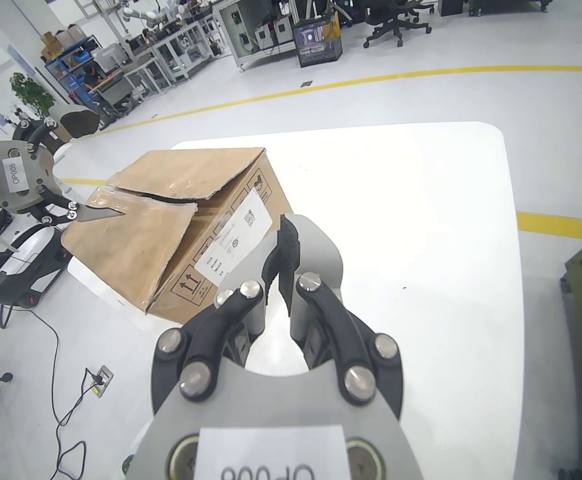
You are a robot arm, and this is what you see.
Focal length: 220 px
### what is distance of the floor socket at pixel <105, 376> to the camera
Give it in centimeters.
~105 centimeters

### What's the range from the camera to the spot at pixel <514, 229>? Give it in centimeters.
~28 centimeters

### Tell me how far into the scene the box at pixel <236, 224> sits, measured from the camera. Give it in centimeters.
~28 centimeters

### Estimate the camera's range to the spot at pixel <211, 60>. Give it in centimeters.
~440 centimeters

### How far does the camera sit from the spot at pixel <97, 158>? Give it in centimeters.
~319 centimeters

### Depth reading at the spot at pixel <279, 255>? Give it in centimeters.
~11 centimeters

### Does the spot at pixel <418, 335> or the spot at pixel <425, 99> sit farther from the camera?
the spot at pixel <425, 99>

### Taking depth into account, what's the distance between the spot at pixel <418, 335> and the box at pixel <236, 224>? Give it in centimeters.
~26 centimeters

